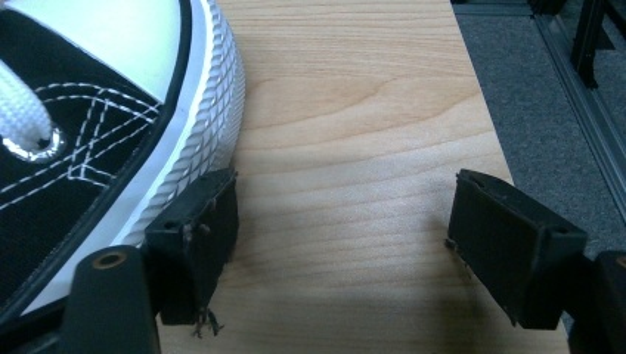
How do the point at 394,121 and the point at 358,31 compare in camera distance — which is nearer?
the point at 394,121

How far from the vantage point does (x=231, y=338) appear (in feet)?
0.305

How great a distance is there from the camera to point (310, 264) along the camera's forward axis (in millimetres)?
103

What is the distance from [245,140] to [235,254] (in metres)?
0.044

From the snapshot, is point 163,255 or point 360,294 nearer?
point 163,255

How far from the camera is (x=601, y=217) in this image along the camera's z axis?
27.95 inches

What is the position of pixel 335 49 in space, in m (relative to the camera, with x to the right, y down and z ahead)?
(0.011, -0.060, 0.148)

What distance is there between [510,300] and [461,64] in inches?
4.35

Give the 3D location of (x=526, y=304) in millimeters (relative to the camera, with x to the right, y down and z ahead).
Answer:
(45, 27, 66)

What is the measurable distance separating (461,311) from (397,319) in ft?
0.064

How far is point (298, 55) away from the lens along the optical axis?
14.7 centimetres

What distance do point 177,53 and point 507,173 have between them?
121 millimetres

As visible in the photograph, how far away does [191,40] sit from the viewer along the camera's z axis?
102 mm

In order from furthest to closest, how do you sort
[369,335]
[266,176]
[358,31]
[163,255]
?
1. [358,31]
2. [266,176]
3. [369,335]
4. [163,255]

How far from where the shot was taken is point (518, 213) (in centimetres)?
6.8

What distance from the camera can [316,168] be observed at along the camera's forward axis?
118 millimetres

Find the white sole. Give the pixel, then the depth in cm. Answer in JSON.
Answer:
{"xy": [214, 111], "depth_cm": 10.1}

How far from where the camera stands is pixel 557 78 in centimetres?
90.0
